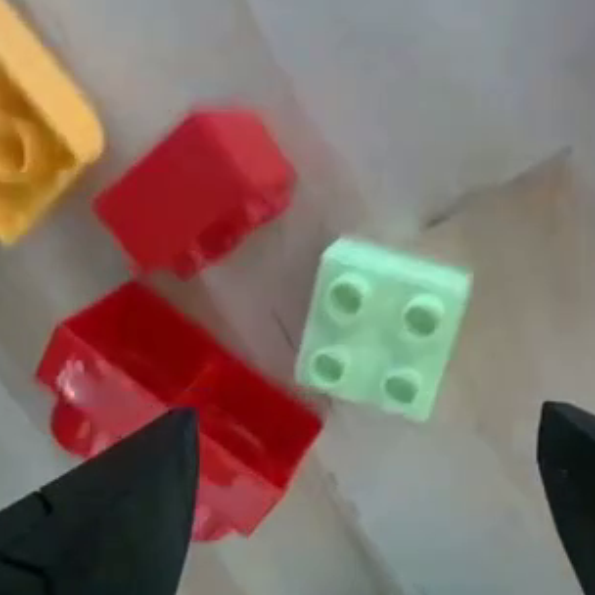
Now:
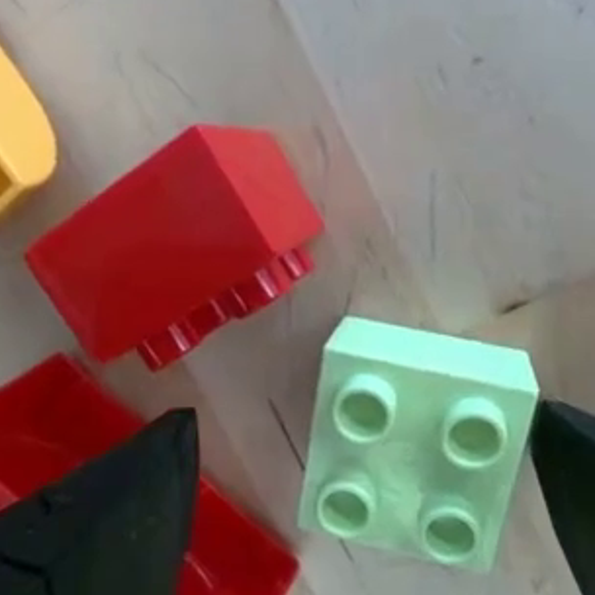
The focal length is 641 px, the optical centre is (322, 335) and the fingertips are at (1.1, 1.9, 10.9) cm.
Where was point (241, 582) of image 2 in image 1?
[263, 433]
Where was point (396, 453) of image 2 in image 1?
[366, 330]
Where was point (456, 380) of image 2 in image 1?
[412, 282]
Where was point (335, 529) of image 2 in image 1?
[321, 381]
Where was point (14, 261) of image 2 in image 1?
[81, 213]
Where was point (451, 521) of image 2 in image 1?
[400, 381]
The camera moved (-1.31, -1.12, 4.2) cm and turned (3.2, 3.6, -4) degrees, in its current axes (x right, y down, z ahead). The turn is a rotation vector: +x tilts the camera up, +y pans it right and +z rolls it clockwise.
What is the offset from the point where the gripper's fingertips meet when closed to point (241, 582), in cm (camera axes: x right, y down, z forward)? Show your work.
Match in image 1: (263, 433)
Lens distortion: small
Without the rotation = (263, 433) rotated by (-3.2, -3.6, 4) degrees = (213, 465)
Shift in y = 465 − 582 = -117 px
Pixels from centre = 465 − 335 = 130 px
Depth = (focal length × move down − pixels from centre × move ahead) ÷ shift = (641 × (-1.12) − 130 × 4.2) ÷ (-117) = (-717.92 − 546) ÷ (-117) = -1263.92 ÷ (-117) = 10.8 cm
Right of the camera = (x − centre x) × depth ÷ focal length = (241 − 322) × 10.8 ÷ 641 = -1.4 cm
Down from the camera = (y − centre y) × depth ÷ focal length = (582 − 335) × 10.8 ÷ 641 = 4.2 cm
From the fingertips = (right, down, depth) − fingertips = (-1.4, 4.2, 10.8) − (1.1, 1.9, 10.9) = (-2.5, 2.3, -0.1) cm
Would the fingertips close on that exact spot? no
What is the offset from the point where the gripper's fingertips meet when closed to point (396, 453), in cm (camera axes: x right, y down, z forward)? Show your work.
Match in image 1: (366, 330)
Lens distortion: small
Without the rotation = (366, 330) rotated by (-3.2, -3.6, 4) degrees = (325, 367)
Shift in y = 367 − 453 = -86 px
Pixels from centre = 367 − 335 = 32 px
Depth = (focal length × move down − pixels from centre × move ahead) ÷ shift = (641 × (-1.12) − 32 × 4.2) ÷ (-86) = (-717.92 − 134.4) ÷ (-86) = -852.32 ÷ (-86) = 9.9 cm
Right of the camera = (x − centre x) × depth ÷ focal length = (396 − 322) × 9.9 ÷ 641 = 1.1 cm
Down from the camera = (y − centre y) × depth ÷ focal length = (453 − 335) × 9.9 ÷ 641 = 1.8 cm
From the fingertips = (right, down, depth) − fingertips = (1.1, 1.8, 9.9) − (1.1, 1.9, 10.9) = (0.0, -0.1, -1.0) cm
Would the fingertips close on that exact spot? yes
